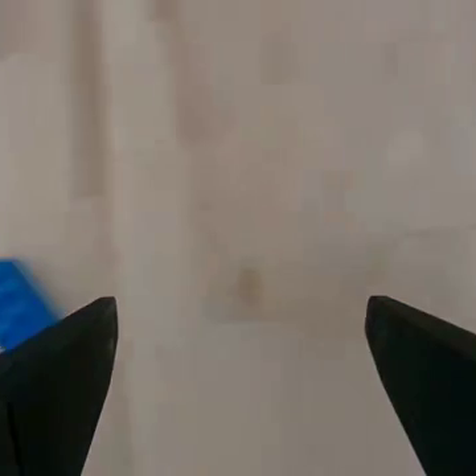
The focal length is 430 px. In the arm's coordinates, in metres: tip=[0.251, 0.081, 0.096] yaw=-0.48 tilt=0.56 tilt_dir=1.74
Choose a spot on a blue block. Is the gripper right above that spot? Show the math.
Blue block: pixel (4, 299)
Going straight down, the gripper lands at: (297, 295)
Offset right in the picture ≈ -0.162 m
Offset up in the picture ≈ -0.005 m
Picture right, in the arm's axes = (cos(yaw), sin(yaw)) = (cos(-0.48), sin(-0.48)) = (0.887, -0.462)
Picture up, in the arm's axes = (-sin(yaw), cos(yaw)) = (0.462, 0.887)
Move = offset right × picture right + offset up × picture up = -0.162 × (0.887, -0.462) + (-0.005) × (0.462, 0.887) = (-0.146, 0.070) m
New position = tip + move = (0.251, 0.081) + (-0.146, 0.070) = (0.105, 0.151) m
Distance to move = √((-0.146)² + 0.070²) = 0.162 m
Lined up (within 0.02 m)? 0.162 ≥ 0.02, so no
